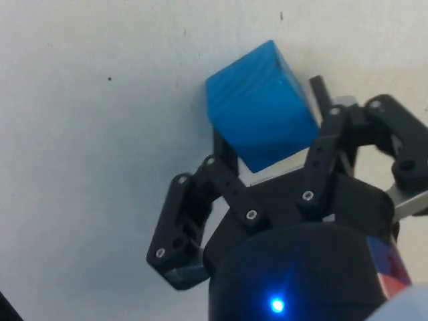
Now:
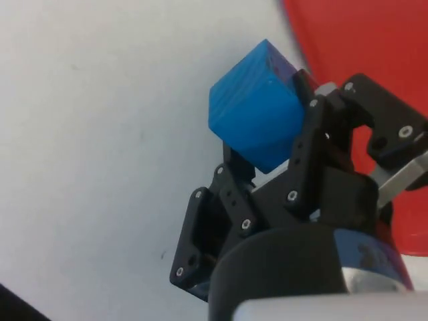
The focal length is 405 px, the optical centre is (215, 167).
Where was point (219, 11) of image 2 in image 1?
out of view
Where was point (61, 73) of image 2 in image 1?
[260, 27]
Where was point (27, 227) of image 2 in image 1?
[73, 212]
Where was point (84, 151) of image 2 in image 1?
hidden
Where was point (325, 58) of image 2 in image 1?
out of view
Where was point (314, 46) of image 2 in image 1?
out of view
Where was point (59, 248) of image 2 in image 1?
[100, 247]
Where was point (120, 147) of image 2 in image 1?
hidden
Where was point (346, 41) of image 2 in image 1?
out of view
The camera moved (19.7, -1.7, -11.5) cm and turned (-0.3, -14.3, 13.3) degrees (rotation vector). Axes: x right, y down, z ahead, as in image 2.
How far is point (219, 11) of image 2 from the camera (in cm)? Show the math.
Same point in image 1: out of view, so can't triangulate
Depth ≈ 30.8 cm
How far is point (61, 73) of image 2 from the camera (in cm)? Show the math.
Same point in image 1: (260, 27)
Lens distortion: small
Without the rotation = (260, 27) rotated by (0.3, 14.3, -13.3) degrees = (330, -2)
Disparity in x = 330 - 61 = 269 px
Pixels from centre = 330 - 215 = 115 px
Depth = (focal length × move right - pixels from centre × move ahead) / disparity = (405 × 19.7 - 115 × (-11.5)) / 269 = (7978.5 - (-1322.5)) / 269 = 9301 / 269 = 34.6 cm
